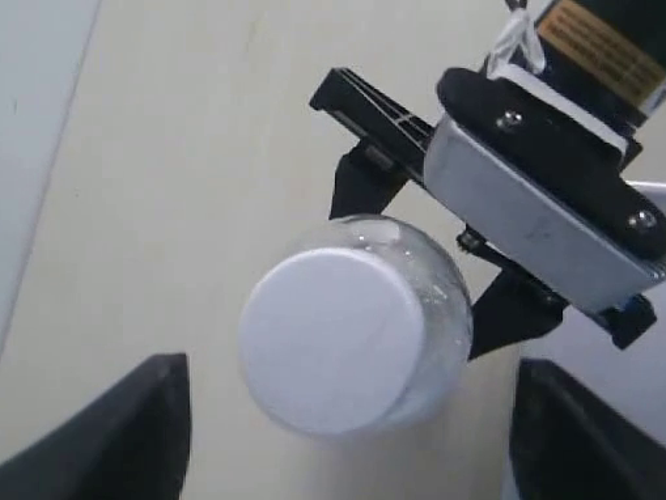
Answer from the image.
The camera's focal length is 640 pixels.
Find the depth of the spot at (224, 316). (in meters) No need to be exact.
0.41 meters
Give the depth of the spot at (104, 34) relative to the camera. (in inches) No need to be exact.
20 inches
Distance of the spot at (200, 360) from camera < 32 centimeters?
no
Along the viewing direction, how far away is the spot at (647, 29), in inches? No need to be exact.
8 inches
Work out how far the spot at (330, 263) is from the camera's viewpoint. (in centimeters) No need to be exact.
14 centimeters
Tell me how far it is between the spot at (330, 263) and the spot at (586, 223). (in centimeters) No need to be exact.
8 centimeters
